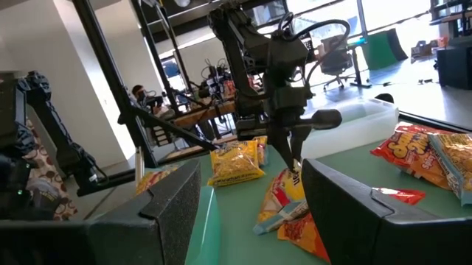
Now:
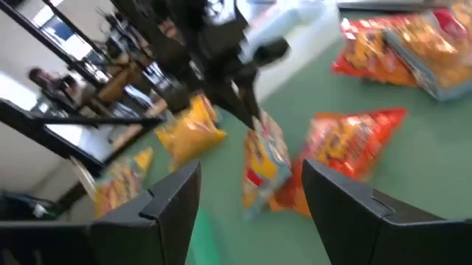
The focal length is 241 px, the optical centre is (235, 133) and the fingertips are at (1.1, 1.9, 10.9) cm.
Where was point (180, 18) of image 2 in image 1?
[269, 75]
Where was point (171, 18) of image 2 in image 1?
[264, 72]
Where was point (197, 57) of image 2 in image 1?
[268, 105]
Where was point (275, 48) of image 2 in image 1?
[331, 116]
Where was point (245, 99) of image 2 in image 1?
[293, 145]
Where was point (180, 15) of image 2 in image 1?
[270, 73]
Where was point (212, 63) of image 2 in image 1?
[276, 111]
